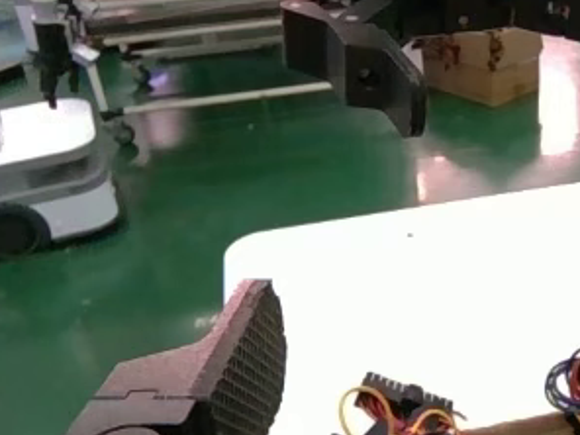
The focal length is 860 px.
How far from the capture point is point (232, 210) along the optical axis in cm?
247.0

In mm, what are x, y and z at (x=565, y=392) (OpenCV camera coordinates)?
(127, 82, 381)

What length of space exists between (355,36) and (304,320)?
72.3 cm

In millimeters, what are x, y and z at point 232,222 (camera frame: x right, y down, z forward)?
(-143, 15, 2413)

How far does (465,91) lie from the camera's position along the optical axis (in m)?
2.950

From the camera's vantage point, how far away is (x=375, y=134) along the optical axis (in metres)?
2.808

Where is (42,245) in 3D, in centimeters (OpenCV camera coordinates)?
(-61.0, 7.7, 239.0)

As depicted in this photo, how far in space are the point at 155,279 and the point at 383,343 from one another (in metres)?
1.372

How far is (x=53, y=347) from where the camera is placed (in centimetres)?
202.7

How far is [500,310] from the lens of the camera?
0.922m

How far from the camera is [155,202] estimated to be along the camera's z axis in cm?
256.4

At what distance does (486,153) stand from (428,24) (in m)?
2.313

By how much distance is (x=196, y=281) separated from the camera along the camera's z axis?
7.144ft

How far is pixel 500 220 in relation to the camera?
1085 millimetres

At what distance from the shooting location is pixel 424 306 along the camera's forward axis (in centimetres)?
95.4
